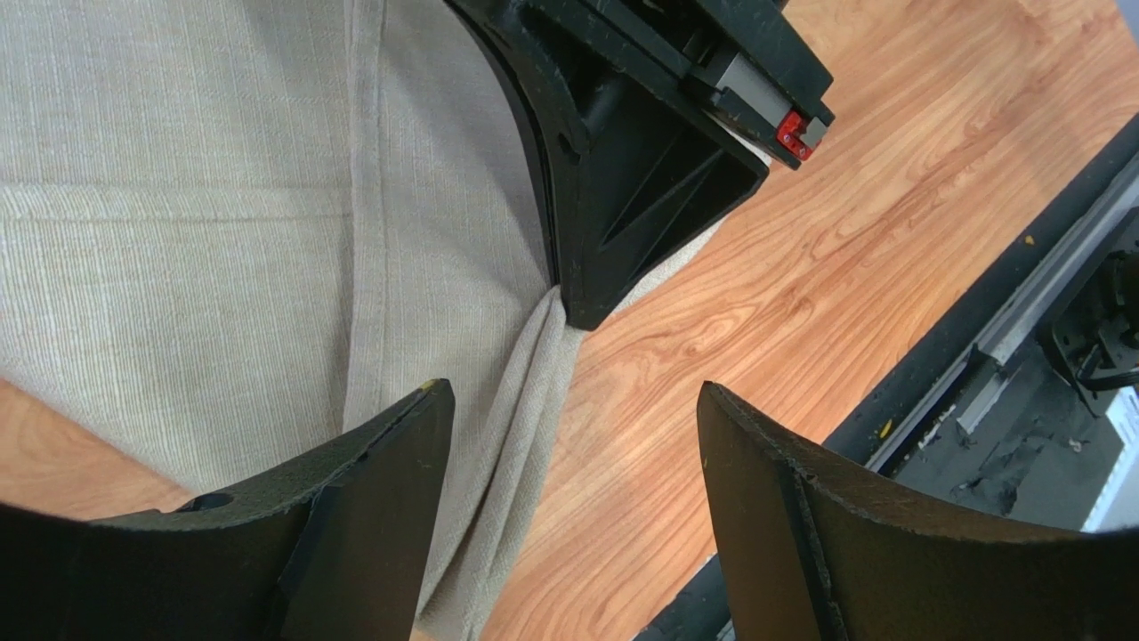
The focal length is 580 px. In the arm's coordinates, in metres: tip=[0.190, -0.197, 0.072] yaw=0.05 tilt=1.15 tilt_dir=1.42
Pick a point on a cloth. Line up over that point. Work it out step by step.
Cloth: at (274, 259)
Where the gripper would land: (513, 413)
Offset right in the image ≈ -0.079 m
Offset up in the image ≈ 0.045 m
Image right, in the arm's axes = (cos(yaw), sin(yaw)) = (cos(0.05), sin(0.05)) = (0.999, 0.050)
Image up, in the arm's axes = (-sin(yaw), cos(yaw)) = (-0.050, 0.999)
Move = offset right × image right + offset up × image up = -0.079 × (0.999, 0.050) + 0.045 × (-0.050, 0.999) = (-0.081, 0.041) m
New position = tip + move = (0.190, -0.197) + (-0.081, 0.041) = (0.109, -0.156) m
Distance to move = √((-0.081)² + 0.041²) = 0.091 m
Lined up to begin with (within 0.02 m)? 0.091 ≥ 0.02, so no
